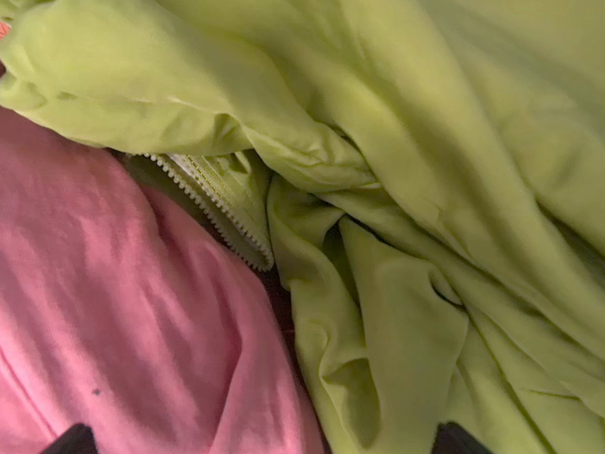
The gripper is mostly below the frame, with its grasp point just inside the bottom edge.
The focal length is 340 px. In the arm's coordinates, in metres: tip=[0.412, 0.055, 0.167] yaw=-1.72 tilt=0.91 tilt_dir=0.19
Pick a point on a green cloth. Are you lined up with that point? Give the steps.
Green cloth: at (559, 141)
Spot straight below the gripper: (298, 426)
Error right in the picture ≈ 0.099 m
Error up in the picture ≈ 0.086 m
Picture right, in the arm's axes = (cos(yaw), sin(yaw)) = (cos(-1.72), sin(-1.72)) = (-0.149, -0.989)
Picture up, in the arm's axes = (-sin(yaw), cos(yaw)) = (0.989, -0.149)
Move = error right × picture right + error up × picture up = 0.099 × (-0.149, -0.989) + 0.086 × (0.989, -0.149) = (0.070, -0.111) m
Target = tip + move = (0.412, 0.055) + (0.070, -0.111) = (0.482, -0.056) m
Length of the move = √(0.070² + (-0.111)²) = 0.131 m
Lined up (within 0.02 m)? 0.131 ≥ 0.02, so no
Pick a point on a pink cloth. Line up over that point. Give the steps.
Pink cloth: at (19, 306)
Spot straight below the gripper: (298, 426)
Error right in the picture ≈ -0.077 m
Error up in the picture ≈ 0.038 m
Picture right, in the arm's axes = (cos(yaw), sin(yaw)) = (cos(-1.72), sin(-1.72)) = (-0.149, -0.989)
Picture up, in the arm's axes = (-sin(yaw), cos(yaw)) = (0.989, -0.149)
Move = error right × picture right + error up × picture up = -0.077 × (-0.149, -0.989) + 0.038 × (0.989, -0.149) = (0.049, 0.070) m
Target = tip + move = (0.412, 0.055) + (0.049, 0.070) = (0.461, 0.125) m
Length of the move = √(0.049² + 0.070²) = 0.085 m
Already lined up (within 0.02 m)? 0.085 ≥ 0.02, so no
